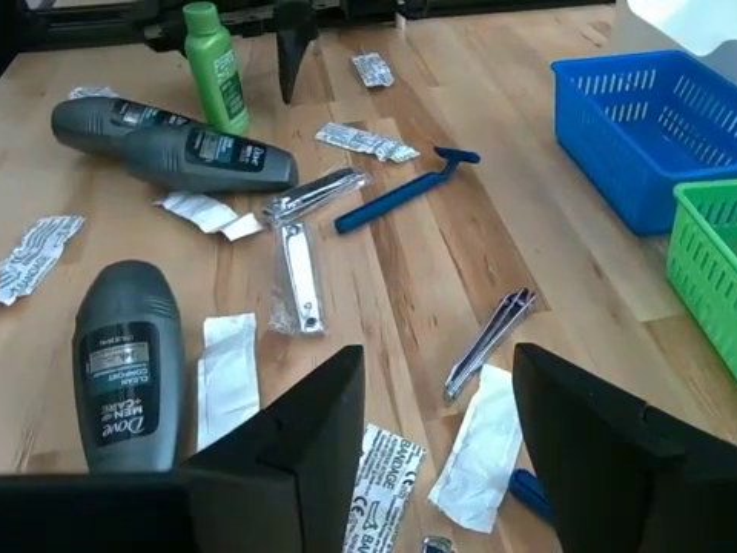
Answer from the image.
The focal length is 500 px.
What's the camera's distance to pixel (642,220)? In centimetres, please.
29.9 cm

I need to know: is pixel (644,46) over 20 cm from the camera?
yes

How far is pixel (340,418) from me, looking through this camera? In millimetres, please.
78 mm

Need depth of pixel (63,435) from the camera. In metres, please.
0.236 m

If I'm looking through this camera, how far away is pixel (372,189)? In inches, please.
14.0 in

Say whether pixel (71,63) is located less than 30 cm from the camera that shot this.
no

